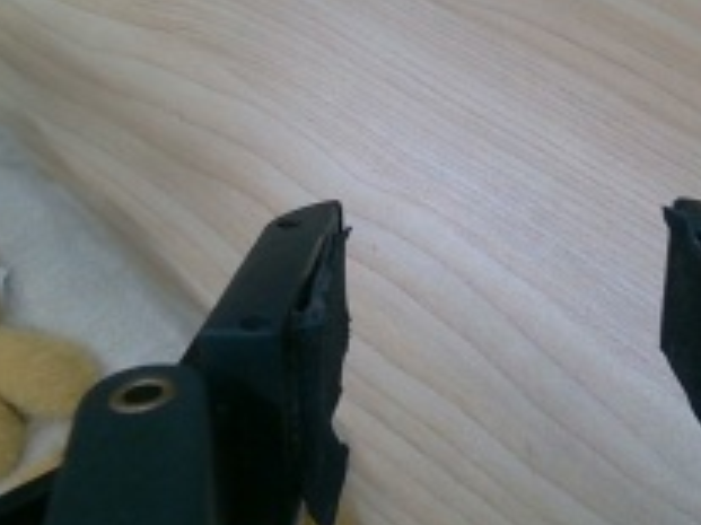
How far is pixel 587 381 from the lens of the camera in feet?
0.645

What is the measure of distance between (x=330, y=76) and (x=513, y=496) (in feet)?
0.513

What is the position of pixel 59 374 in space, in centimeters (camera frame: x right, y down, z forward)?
(-6.7, 2.6, 18.4)

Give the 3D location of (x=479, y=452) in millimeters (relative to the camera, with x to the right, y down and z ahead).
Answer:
(34, 49, 194)

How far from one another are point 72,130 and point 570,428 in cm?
20.0

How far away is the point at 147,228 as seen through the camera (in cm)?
24.8

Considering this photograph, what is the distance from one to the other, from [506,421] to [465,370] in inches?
0.70

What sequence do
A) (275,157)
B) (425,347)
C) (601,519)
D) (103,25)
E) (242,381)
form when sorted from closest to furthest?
(242,381) < (601,519) < (425,347) < (275,157) < (103,25)

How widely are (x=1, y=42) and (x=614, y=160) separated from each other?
24.2 cm

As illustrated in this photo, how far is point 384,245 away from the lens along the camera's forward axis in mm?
228

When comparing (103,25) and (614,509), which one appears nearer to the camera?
(614,509)

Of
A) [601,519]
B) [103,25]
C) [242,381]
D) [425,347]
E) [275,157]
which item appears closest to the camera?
[242,381]

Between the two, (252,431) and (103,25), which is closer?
(252,431)

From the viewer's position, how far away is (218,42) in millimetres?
284

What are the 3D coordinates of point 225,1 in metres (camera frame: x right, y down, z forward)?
(-0.049, -0.104, 0.294)

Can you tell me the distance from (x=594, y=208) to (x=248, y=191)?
0.366 feet

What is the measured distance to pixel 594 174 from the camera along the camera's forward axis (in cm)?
22.6

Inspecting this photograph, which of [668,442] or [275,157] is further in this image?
[275,157]

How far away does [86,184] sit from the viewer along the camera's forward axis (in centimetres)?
26.2

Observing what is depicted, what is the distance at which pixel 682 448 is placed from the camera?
0.183 m

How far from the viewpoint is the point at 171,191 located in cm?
25.3

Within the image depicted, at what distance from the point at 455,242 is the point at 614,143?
0.063 meters

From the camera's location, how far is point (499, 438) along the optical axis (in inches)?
7.64
